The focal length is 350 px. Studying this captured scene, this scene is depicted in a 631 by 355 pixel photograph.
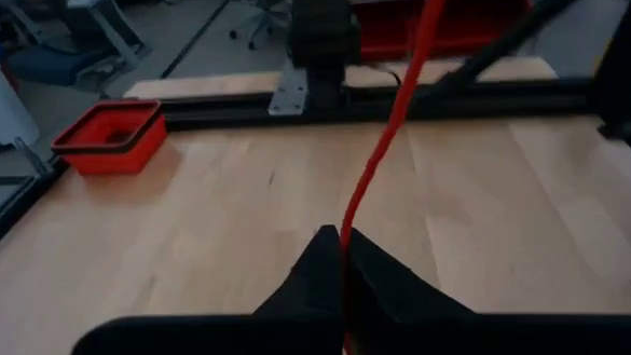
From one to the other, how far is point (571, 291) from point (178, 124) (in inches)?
19.93

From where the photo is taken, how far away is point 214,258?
34.0 centimetres

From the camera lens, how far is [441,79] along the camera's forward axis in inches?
18.06

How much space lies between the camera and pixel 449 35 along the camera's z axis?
5.556ft

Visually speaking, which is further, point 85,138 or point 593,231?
point 85,138

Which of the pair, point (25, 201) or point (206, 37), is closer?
point (25, 201)

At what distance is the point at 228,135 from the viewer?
0.504m

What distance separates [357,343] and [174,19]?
13.779 ft

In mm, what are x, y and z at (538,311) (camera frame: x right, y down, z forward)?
(173, 104, 268)

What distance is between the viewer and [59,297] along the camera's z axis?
32.2cm

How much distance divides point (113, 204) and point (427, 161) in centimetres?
38.0

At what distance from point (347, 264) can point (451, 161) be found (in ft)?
1.208

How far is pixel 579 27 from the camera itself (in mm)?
2323

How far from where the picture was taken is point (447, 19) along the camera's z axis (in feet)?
5.638

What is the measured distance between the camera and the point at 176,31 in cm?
331.7

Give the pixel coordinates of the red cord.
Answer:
(391, 138)

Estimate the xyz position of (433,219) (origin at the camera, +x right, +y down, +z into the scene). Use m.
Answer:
(0.118, 0.042, 0.349)

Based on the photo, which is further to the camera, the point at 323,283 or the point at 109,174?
the point at 109,174
